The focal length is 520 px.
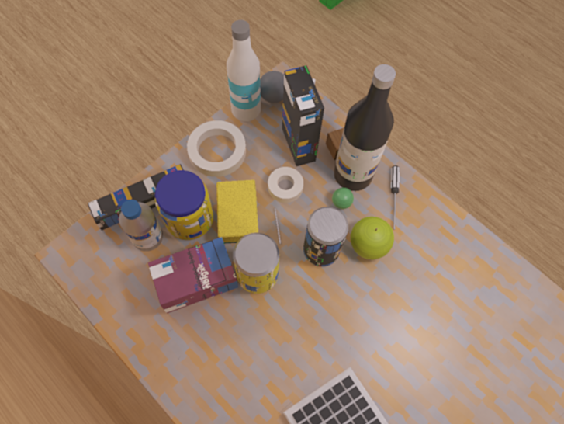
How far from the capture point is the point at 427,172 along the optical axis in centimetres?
202.5

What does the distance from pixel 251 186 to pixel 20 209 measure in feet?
4.382

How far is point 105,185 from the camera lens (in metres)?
1.971

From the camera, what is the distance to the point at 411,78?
2.203 meters

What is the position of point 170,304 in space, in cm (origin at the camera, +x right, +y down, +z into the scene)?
(-18.4, 15.3, 85.6)

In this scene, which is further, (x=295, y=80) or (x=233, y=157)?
(x=233, y=157)

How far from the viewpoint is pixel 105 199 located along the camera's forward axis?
931 millimetres

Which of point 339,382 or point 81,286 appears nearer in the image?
point 339,382

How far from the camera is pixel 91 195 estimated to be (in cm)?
195.3

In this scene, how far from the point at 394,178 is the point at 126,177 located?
1.286 meters

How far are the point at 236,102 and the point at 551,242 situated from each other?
144.4cm

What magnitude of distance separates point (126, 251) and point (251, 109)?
0.363 m

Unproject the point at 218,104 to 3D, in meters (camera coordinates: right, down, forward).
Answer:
(-0.261, -0.441, 2.130)

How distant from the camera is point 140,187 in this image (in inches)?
37.11

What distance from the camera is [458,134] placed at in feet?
6.877

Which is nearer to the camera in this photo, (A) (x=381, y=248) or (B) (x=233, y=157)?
(A) (x=381, y=248)

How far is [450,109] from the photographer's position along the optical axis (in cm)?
214.3
